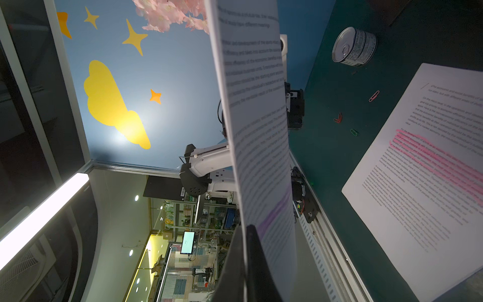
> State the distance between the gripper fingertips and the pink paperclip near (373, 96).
446 millimetres
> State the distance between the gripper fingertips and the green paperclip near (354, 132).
447 millimetres
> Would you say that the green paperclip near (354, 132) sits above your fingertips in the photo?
yes
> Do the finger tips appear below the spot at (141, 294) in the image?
no
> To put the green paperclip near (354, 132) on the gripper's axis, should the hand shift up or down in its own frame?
down
